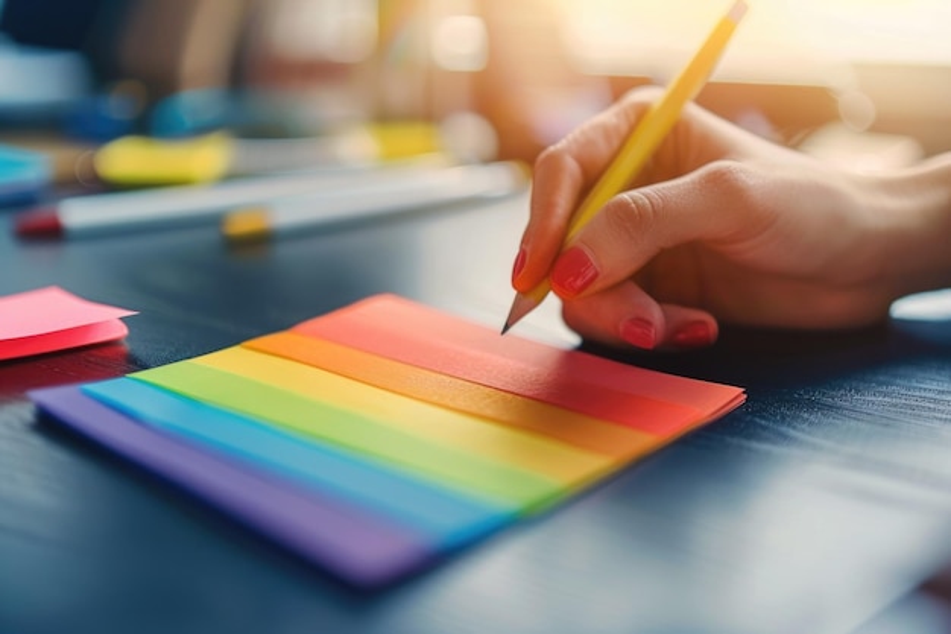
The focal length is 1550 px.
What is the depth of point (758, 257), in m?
0.337
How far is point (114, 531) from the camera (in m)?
0.240
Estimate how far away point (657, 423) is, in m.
0.275
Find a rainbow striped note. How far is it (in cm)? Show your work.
Location: (389, 429)
Edges: (55, 417), (742, 399)
Size in pixels = sqrt((742 - 55)**2 + (417 - 399)**2) = 687 px
True size ~ 12.0 cm
Depth = focal length * true size / size in pixels = 1550 * 12.0 / 687 = 27.1 cm
